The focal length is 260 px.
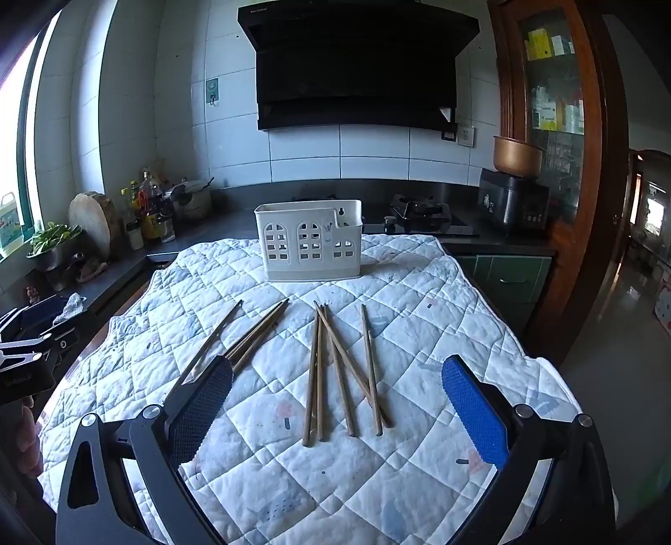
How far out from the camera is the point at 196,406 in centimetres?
7.2

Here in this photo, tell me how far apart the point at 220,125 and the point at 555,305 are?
1716mm

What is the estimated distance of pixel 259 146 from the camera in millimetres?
1060

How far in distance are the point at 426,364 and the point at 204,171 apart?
1.30 m

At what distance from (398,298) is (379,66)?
1.01m

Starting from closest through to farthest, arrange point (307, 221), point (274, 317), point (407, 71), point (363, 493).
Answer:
point (363, 493) → point (274, 317) → point (307, 221) → point (407, 71)

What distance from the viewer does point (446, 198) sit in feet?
3.78

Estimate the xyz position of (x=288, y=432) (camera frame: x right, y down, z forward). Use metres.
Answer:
(-0.047, 0.150, 0.232)

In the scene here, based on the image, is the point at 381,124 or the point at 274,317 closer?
the point at 274,317

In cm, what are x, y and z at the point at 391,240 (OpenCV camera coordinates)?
(15.6, -12.3, 68.1)

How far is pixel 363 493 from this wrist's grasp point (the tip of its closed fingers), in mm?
155

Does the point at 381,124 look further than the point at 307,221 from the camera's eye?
Yes

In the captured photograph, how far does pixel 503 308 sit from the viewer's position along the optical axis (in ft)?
2.83

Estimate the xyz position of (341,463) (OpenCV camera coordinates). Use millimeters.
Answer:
(7, 166, 201)

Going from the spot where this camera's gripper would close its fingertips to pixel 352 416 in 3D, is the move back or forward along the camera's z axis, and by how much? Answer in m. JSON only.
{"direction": "forward", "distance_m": 0.120}

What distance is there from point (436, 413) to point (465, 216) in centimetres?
100.3

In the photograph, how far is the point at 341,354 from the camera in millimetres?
325

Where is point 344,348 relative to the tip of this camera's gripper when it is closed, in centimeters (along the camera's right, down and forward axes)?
(1.2, 4.9, 21.3)

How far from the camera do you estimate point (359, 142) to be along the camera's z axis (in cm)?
105.8

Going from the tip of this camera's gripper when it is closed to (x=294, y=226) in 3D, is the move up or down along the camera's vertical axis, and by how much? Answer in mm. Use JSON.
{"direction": "up", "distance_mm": 142}

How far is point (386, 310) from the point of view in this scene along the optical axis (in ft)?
1.35

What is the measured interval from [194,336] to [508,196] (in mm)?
1026

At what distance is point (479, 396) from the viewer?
2.87 inches

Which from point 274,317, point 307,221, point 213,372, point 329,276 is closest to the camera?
point 213,372

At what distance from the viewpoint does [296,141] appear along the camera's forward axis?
3.460 ft

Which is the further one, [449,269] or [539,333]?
[539,333]

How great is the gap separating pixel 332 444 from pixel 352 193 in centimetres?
111.0
